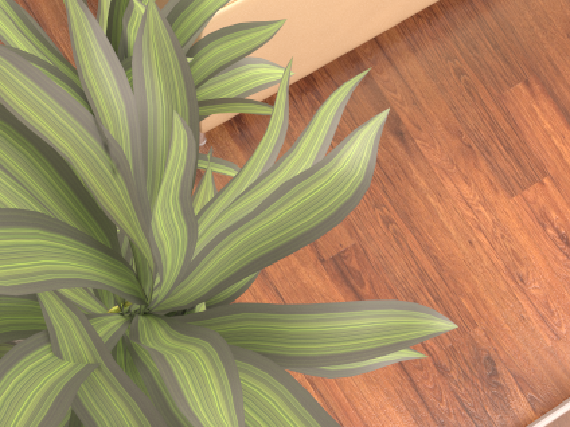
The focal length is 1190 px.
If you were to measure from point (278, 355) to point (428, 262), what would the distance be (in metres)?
1.88

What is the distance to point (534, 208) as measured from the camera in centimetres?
300

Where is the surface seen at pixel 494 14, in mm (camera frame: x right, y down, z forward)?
(545, -516, 3126)

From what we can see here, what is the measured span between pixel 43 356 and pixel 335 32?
5.77 feet

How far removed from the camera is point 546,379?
2.90 meters

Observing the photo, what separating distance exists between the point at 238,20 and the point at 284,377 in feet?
4.61

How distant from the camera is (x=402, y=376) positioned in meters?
2.87

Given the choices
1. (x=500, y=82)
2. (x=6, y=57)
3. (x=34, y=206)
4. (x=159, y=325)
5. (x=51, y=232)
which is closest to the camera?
(x=6, y=57)

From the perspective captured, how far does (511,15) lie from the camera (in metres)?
3.13

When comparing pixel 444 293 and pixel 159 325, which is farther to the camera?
pixel 444 293

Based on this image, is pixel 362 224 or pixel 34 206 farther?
pixel 362 224

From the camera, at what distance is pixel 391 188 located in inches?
118

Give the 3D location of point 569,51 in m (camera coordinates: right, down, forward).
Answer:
(0.74, -0.42, 3.11)

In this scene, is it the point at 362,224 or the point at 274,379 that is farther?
the point at 362,224

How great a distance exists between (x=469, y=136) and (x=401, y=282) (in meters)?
0.42

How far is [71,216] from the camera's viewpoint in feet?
3.62

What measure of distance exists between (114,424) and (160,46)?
1.19 ft

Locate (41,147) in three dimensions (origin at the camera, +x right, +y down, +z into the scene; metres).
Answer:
(-0.21, -0.06, 1.06)

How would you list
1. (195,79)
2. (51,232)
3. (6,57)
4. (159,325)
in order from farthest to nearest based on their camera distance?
(195,79), (159,325), (51,232), (6,57)

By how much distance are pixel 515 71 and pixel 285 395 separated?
2.27m

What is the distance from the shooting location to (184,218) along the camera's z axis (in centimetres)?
95

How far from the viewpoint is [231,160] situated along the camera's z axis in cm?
298

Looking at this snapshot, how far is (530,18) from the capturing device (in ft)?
10.3
